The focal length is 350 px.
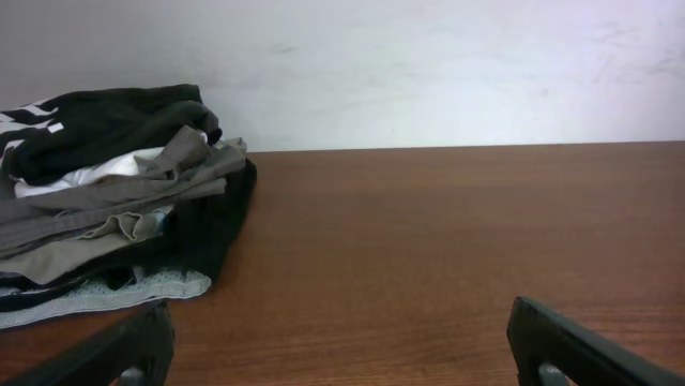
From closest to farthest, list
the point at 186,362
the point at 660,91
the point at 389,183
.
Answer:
the point at 186,362 < the point at 389,183 < the point at 660,91

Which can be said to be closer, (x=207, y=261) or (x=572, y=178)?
(x=207, y=261)

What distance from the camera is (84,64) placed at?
0.530m

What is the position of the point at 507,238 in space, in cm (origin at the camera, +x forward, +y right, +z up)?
(40.6, 19.3, -5.2)

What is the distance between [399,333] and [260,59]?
1.482 feet

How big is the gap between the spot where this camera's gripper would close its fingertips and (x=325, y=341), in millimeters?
211

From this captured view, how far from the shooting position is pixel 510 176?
543mm

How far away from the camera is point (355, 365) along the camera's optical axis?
26.8 cm

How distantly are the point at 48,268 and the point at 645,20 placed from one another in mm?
858

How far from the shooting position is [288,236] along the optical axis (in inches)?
16.09

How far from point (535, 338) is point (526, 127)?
643 mm

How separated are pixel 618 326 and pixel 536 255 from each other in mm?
97

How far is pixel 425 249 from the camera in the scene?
0.390 m

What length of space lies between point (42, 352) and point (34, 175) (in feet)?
0.539

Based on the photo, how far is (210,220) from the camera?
1.184 ft

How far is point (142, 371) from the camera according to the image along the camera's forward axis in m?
0.083

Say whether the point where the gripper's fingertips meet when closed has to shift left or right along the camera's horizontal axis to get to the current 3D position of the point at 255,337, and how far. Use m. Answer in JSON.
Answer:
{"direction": "left", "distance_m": 0.073}

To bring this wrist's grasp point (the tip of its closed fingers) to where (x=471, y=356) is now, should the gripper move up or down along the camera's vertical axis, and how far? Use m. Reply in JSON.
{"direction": "down", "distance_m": 0.096}

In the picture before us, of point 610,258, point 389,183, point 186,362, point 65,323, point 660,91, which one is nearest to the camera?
point 186,362

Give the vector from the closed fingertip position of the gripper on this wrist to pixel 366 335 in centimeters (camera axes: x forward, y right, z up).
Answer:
(19.7, 2.0, -8.5)

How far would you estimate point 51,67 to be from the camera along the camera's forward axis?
1.734ft

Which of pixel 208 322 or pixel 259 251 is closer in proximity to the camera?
pixel 208 322

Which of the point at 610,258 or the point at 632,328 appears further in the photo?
the point at 610,258

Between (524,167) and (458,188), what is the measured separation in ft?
0.486

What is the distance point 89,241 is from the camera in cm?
31.0

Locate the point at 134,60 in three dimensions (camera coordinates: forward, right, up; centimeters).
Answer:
(53.2, -32.4, 20.6)

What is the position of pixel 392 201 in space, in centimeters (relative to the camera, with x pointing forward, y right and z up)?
(47.8, 6.7, -1.0)
